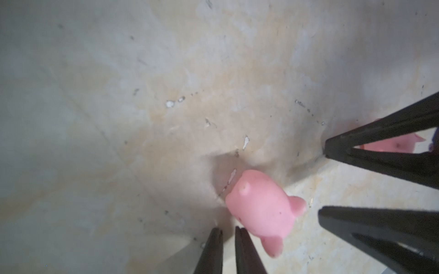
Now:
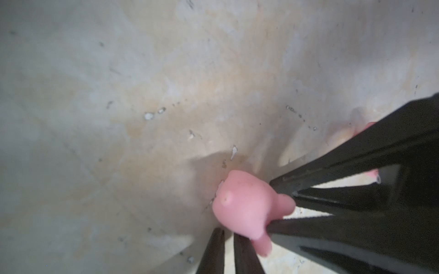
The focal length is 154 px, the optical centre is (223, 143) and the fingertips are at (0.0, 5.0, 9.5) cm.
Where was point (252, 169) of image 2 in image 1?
[263, 160]
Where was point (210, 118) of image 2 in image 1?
[224, 108]
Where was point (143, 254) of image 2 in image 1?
[159, 236]
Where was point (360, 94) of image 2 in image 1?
[367, 92]
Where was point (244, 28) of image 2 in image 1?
[257, 26]
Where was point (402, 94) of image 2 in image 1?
[408, 93]
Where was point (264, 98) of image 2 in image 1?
[274, 92]
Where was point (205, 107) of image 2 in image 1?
[220, 98]
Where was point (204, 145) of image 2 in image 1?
[218, 134]
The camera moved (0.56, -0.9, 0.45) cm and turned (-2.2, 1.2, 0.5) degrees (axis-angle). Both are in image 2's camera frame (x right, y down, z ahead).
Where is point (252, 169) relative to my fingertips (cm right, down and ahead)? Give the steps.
Match in image 1: (263, 160)
Lens distortion: small
Without the rotation = (263, 160) rotated by (2.2, -1.2, -0.5) degrees = (260, 154)
Shift in y = 154 - 169 = -15 px
Pixels from centre = 154 - 143 = 11 px
Depth = (focal length * move down - pixels from centre * move ahead) / shift = (154 * (-0.9) - 11 * 0.45) / (-15) = (-138.6 - 4.95) / (-15) = -143.55 / (-15) = 9.6 cm
Right of the camera = (x - centre x) * depth / focal length = (252 - 223) * 9.6 / 154 = 1.8 cm
Down from the camera = (y - centre y) * depth / focal length = (169 - 143) * 9.6 / 154 = 1.6 cm
Offset = (right, down, depth) - fingertips = (1.8, 1.6, 9.6) - (0.0, 5.0, 9.5) = (1.8, -3.4, 0.1) cm
Between the fingers? no
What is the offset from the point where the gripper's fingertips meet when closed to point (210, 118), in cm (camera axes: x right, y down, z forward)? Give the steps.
Match in image 1: (224, 108)
Lens distortion: small
Without the rotation = (224, 108) rotated by (2.2, -1.2, -0.5) degrees = (220, 102)
Shift in y = 102 - 118 = -16 px
Pixels from centre = 102 - 143 = -41 px
Depth = (focal length * move down - pixels from centre * move ahead) / shift = (154 * (-0.9) - (-41) * 0.45) / (-16) = (-138.6 - (-18.45)) / (-16) = -120.15 / (-16) = 7.5 cm
Right of the camera = (x - centre x) * depth / focal length = (210 - 223) * 7.5 / 154 = -0.6 cm
Down from the camera = (y - centre y) * depth / focal length = (118 - 143) * 7.5 / 154 = -1.2 cm
Offset = (right, down, depth) - fingertips = (-0.6, -1.2, 7.5) - (0.0, 5.0, 9.5) = (-0.6, -6.2, -2.0) cm
Between the fingers? no
